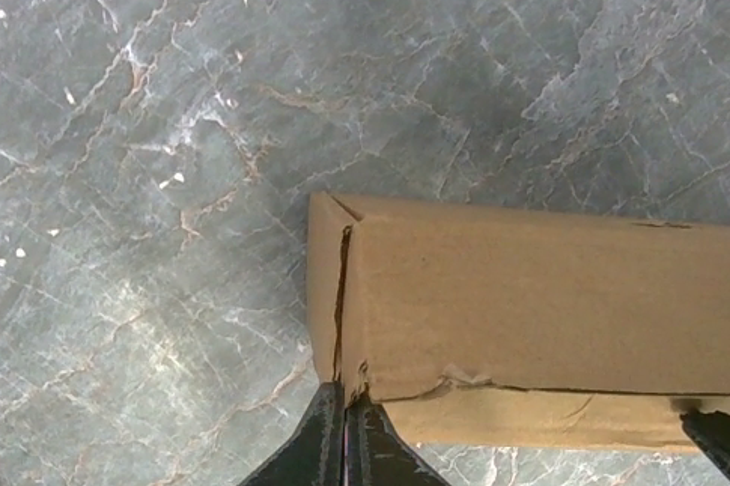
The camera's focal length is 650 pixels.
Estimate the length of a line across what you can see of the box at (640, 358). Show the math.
Real size ≈ 6.2 cm
Edges: (633, 448), (652, 222)
Size in pixels = sqrt((652 - 633)^2 + (448 - 222)^2) = 227 px
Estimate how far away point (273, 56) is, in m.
0.223
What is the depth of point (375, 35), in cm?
22.6
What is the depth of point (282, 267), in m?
0.238
